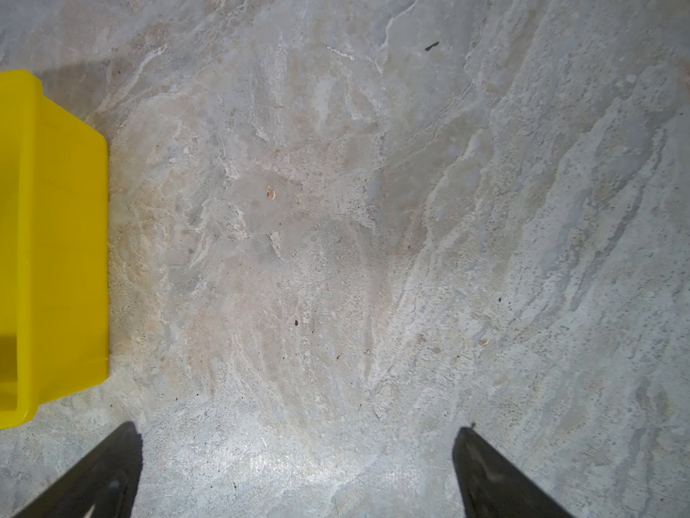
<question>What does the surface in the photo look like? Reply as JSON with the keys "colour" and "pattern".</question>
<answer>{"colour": "grey and beige", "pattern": "stone-like veins"}</answer>
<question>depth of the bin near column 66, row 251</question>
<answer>0.205 m</answer>
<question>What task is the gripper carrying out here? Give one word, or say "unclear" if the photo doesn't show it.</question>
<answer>Unclear</answer>
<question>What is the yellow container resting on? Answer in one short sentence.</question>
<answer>The yellow container is resting on a mottled, stone-like surface.</answer>
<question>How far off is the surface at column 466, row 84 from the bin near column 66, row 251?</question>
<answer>0.341 m</answer>
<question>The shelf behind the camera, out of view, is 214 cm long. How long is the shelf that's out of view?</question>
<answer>214 cm</answer>
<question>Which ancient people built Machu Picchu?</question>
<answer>The Inca</answer>
